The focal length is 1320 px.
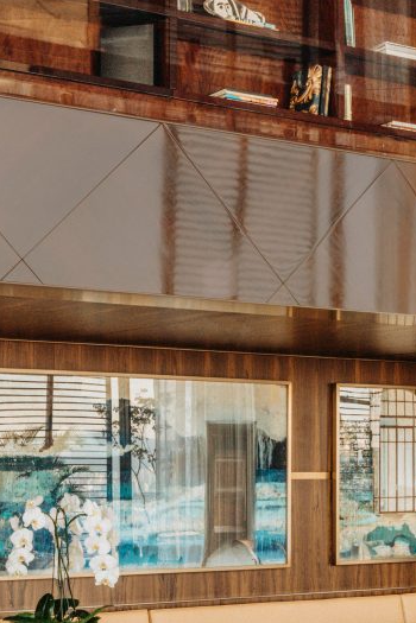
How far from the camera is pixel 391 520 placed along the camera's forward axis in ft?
26.6

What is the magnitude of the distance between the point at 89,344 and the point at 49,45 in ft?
7.93

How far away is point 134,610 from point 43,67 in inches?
128

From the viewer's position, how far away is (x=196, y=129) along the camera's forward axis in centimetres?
526

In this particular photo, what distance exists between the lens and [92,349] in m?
7.11

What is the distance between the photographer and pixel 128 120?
5.08 metres

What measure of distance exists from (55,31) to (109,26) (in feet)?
0.84

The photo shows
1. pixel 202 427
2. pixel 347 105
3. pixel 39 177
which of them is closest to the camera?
pixel 39 177

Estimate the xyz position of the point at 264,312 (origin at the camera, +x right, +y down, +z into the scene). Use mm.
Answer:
(245, 6, 5683)

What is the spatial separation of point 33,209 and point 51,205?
7cm

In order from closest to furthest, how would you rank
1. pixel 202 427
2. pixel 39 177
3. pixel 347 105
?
pixel 39 177 < pixel 347 105 < pixel 202 427

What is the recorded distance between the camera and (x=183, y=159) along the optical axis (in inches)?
205

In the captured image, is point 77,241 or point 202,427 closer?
point 77,241

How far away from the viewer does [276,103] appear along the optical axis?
222 inches

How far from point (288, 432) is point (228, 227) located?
2.72 meters

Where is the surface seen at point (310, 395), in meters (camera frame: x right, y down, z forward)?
(0.62, 0.51, 7.89)

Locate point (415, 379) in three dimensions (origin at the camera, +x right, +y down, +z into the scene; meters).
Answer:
(1.33, 0.43, 8.34)

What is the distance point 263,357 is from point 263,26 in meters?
2.60

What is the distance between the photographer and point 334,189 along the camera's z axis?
555cm

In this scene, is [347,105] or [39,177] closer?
[39,177]

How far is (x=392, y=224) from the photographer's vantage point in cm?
569

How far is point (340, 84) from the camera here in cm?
586
